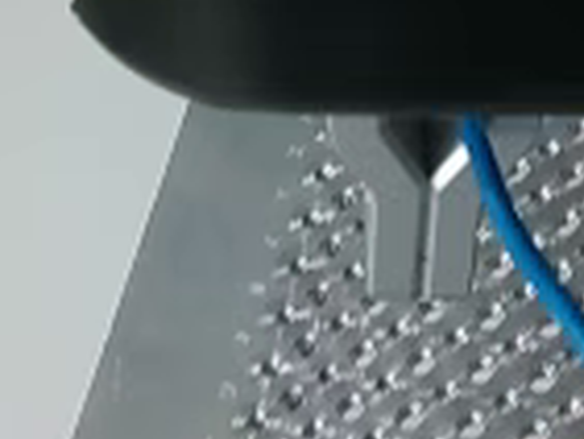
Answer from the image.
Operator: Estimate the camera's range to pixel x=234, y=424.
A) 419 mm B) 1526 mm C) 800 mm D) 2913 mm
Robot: A
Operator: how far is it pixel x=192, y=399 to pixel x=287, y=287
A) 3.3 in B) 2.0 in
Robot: B
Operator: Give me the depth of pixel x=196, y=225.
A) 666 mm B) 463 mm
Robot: B
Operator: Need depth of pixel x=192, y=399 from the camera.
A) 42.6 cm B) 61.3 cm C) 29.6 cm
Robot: A
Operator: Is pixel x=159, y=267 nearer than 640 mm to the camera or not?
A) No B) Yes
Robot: B
